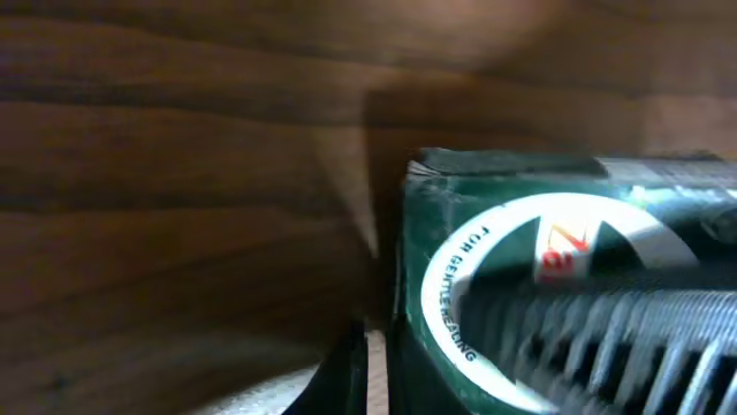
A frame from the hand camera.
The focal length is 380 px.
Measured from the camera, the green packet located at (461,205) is 7.2 centimeters away.
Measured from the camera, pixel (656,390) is 6.8 centimeters away.
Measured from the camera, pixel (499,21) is 9.8 centimeters away.
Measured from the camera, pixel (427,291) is 7.8 centimeters away.
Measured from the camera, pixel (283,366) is 8.8 centimeters away.
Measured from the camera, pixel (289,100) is 7.5 centimeters away.
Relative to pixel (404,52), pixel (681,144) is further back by 8.3 centimeters.
